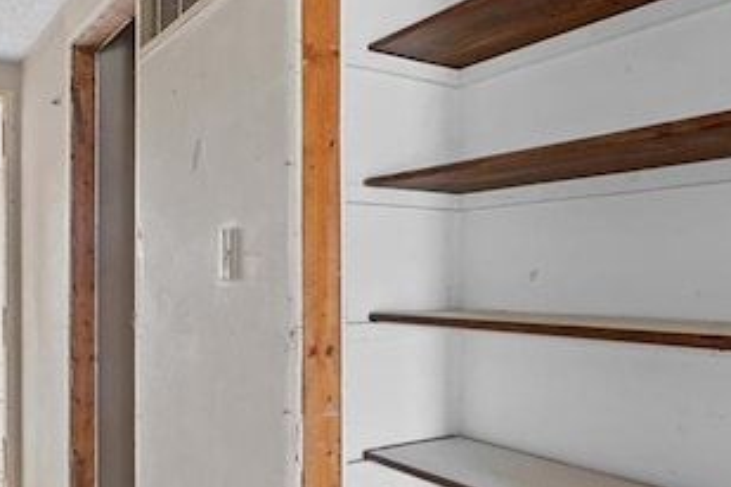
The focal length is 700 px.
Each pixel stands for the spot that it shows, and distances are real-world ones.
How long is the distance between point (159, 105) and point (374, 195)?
2.65 ft

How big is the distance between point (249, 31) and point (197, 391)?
92cm

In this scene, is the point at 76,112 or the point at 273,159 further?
the point at 76,112

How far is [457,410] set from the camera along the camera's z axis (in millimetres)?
1797

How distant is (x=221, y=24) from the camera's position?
1.75 m

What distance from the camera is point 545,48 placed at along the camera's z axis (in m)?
1.64

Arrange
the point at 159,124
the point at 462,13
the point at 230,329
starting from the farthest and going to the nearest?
the point at 159,124, the point at 230,329, the point at 462,13

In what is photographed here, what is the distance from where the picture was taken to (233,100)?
5.55ft

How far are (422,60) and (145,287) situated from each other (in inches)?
42.6

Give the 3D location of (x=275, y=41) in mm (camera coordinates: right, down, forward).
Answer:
(-204, -439, 1543)

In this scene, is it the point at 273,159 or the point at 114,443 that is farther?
the point at 114,443

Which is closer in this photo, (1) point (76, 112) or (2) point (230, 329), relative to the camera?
(2) point (230, 329)

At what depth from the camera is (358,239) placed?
5.35 ft

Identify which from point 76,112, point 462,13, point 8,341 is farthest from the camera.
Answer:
point 8,341

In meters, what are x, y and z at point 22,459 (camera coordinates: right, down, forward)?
(-1.84, 1.15, 3.49)

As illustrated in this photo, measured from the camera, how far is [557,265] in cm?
160

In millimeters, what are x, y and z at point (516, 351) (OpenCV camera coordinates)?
(352, 260, 1681)

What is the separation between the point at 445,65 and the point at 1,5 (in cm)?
220

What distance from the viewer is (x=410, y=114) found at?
5.74ft

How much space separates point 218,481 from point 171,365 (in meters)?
0.40

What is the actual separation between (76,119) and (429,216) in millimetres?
1865

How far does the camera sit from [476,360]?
1769 millimetres

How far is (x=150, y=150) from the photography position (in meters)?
2.12
